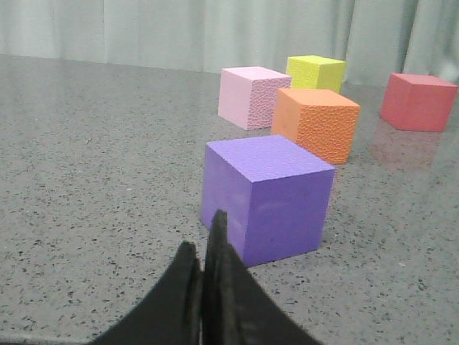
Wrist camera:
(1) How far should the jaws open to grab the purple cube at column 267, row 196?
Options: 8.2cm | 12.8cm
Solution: 8.2cm
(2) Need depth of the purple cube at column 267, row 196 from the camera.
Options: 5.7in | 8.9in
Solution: 8.9in
